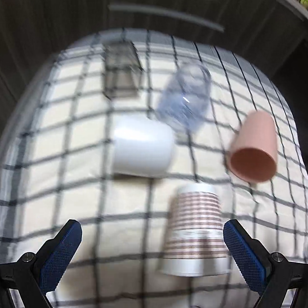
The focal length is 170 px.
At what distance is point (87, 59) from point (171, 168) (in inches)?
11.22

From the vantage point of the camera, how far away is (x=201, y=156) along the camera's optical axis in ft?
0.81

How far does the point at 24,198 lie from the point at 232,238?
24.2 centimetres

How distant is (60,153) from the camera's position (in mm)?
213

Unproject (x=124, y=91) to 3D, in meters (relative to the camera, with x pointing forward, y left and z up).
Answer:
(0.275, 0.050, 0.107)

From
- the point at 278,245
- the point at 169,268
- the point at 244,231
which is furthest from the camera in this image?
the point at 278,245

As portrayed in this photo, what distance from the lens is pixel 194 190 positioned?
172mm

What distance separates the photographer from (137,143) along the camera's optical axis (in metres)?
0.17

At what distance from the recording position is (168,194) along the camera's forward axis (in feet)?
0.70

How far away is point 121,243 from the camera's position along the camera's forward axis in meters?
0.18

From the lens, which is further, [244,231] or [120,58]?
[120,58]

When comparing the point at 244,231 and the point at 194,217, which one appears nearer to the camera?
the point at 244,231

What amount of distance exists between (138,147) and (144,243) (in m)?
0.11

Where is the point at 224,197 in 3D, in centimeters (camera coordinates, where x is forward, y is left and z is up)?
(22.5, -10.2, -6.0)

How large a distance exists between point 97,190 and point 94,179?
0.01 m

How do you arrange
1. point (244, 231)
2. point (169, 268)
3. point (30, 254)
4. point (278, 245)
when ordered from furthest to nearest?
point (278, 245) → point (169, 268) → point (244, 231) → point (30, 254)

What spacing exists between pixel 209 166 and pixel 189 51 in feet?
1.00

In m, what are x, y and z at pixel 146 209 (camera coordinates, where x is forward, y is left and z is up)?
(0.202, 0.009, -0.068)

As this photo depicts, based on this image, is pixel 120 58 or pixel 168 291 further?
pixel 120 58

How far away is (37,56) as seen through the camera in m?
0.71

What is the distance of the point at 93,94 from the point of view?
10.42 inches

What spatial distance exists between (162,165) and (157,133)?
35 millimetres

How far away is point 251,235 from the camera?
0.21m
